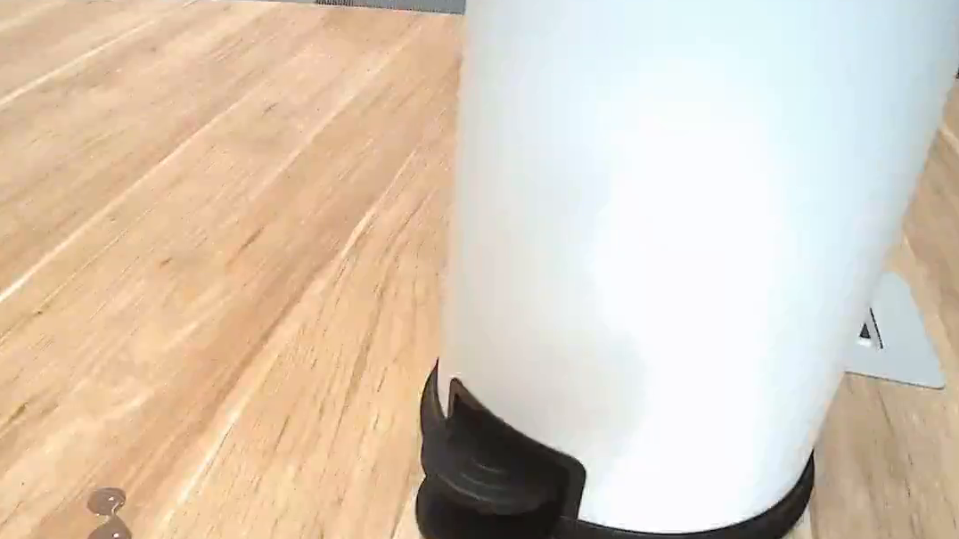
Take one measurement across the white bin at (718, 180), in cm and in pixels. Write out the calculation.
Real span ≈ 14.6 cm
Edges: (457, 155), (908, 199)
Apparent span = sqrt((908 - 457)^2 + (199 - 155)^2) = 453 px
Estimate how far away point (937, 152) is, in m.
0.724
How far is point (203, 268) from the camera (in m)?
0.513
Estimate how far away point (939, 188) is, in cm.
65.7
